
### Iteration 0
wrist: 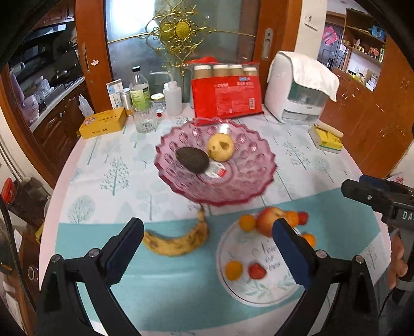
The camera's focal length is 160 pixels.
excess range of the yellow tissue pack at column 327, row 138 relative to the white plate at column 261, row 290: 23.3 cm
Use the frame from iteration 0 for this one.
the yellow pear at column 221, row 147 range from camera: 37.8 cm

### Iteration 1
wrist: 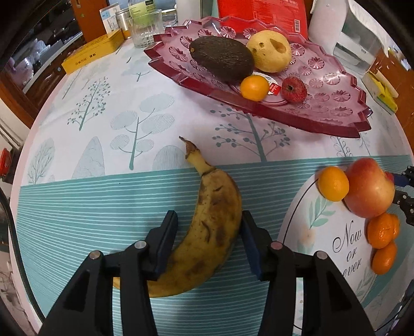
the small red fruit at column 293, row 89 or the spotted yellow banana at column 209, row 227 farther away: the small red fruit
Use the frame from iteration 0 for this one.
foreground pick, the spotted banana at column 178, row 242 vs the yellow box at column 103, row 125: the spotted banana
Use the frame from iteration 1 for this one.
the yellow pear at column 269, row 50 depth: 14.7 cm
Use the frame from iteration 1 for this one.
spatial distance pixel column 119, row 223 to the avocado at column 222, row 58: 19.8 cm
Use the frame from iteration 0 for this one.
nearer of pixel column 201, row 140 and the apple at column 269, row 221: the apple at column 269, row 221
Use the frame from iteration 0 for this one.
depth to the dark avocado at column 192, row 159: 35.3 cm
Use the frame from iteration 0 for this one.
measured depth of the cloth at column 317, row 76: 38.9 cm
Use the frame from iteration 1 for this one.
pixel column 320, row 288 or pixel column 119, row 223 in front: pixel column 320, row 288
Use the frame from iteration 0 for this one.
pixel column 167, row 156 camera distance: 36.0 cm
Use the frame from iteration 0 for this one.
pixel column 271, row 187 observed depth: 37.8 cm
